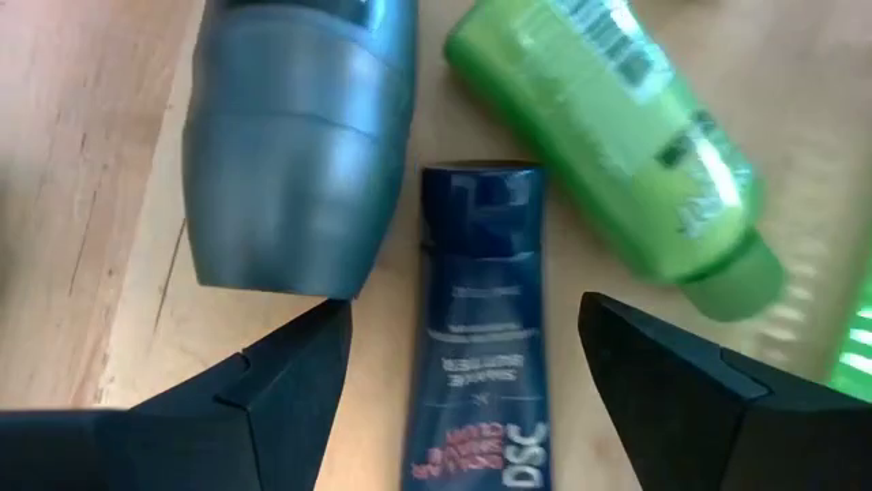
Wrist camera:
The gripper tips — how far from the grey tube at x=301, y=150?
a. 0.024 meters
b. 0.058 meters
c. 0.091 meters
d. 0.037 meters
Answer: b
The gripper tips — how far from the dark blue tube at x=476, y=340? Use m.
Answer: 0.006 meters.
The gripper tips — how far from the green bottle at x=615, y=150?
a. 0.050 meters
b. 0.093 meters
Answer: a
